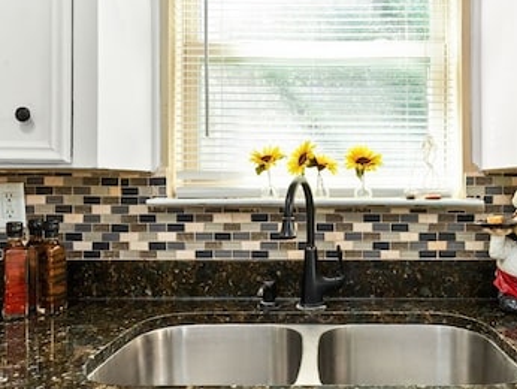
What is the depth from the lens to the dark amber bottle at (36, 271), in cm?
139.5
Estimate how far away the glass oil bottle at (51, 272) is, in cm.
141.5
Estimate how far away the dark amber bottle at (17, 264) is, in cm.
134.3
